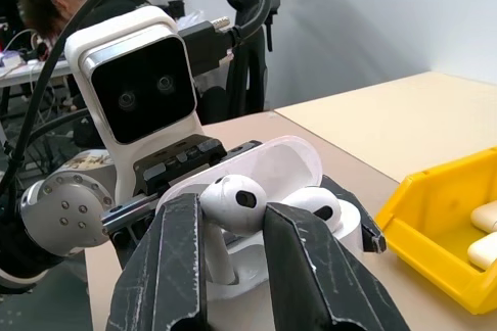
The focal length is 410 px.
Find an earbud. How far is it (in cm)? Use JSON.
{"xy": [318, 200], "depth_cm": 11.6}
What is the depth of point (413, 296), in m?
0.325
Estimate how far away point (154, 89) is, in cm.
16.6
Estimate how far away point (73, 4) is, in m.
1.119
